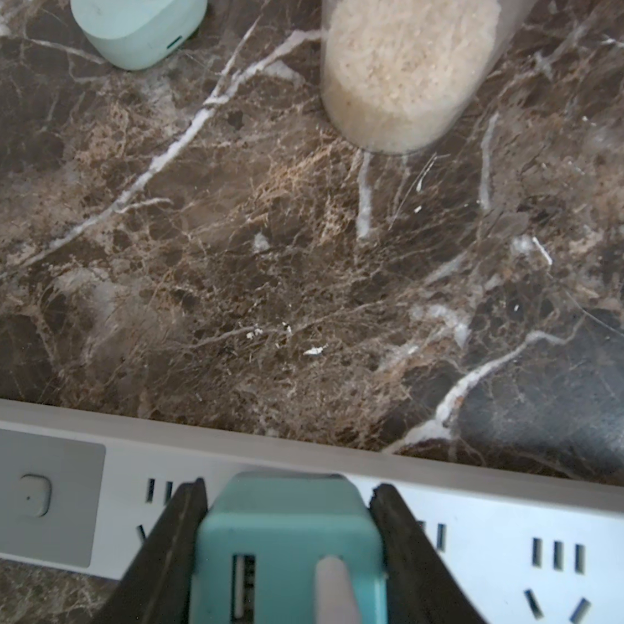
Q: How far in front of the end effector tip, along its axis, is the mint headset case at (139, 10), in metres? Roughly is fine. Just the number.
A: 0.12
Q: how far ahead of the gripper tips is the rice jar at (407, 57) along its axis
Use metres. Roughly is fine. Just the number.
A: 0.07
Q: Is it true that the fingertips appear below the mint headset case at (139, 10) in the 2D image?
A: yes
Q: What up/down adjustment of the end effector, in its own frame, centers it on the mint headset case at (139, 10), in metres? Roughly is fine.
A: up 0.12
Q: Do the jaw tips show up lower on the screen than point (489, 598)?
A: no
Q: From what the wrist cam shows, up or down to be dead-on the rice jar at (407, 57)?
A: up
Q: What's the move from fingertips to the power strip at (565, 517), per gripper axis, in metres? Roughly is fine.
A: right 0.09; down 0.02; forward 0.01
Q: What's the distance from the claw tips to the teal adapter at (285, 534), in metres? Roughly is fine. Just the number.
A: 0.02
